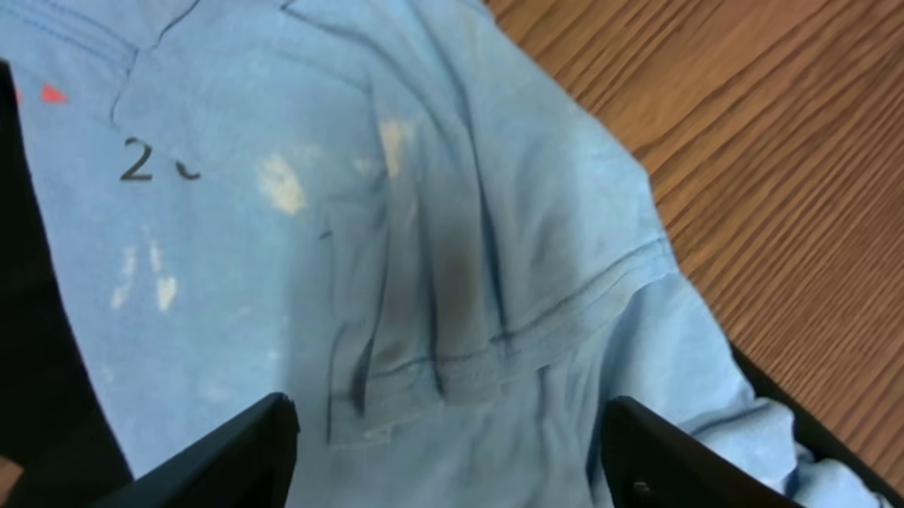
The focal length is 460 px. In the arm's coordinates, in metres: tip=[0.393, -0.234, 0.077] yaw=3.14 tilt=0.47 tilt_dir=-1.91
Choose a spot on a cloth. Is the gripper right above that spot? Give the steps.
Cloth: at (356, 233)
Going straight down, the gripper lands at: (418, 355)
Error right in the image ≈ -0.021 m
Error up in the image ≈ 0.041 m
Image right, in the arm's axes = (cos(yaw), sin(yaw)) = (cos(3.14), sin(3.14)) = (-1.000, 0.002)
Image up, in the arm's axes = (-sin(yaw), cos(yaw)) = (-0.002, -1.000)
Move = error right × image right + error up × image up = -0.021 × (-1.000, 0.002) + 0.041 × (-0.002, -1.000) = (0.021, -0.041) m
Goal = tip + move = (0.393, -0.234) + (0.021, -0.041) = (0.414, -0.275) m
Distance to move = √(0.021² + (-0.041)²) = 0.046 m
Lined up (within 0.02 m)? 0.046 ≥ 0.02, so no
